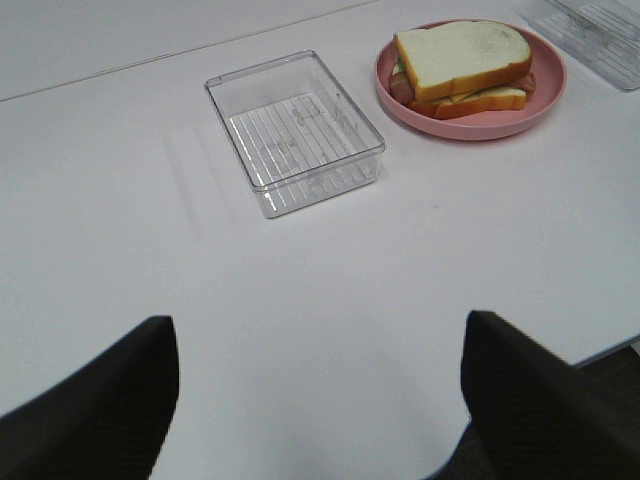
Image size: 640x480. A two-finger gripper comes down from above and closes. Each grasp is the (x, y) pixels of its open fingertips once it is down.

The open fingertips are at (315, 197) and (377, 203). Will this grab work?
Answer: No

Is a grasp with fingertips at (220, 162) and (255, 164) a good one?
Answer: No

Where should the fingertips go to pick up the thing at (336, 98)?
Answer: [[326, 127], [382, 129]]

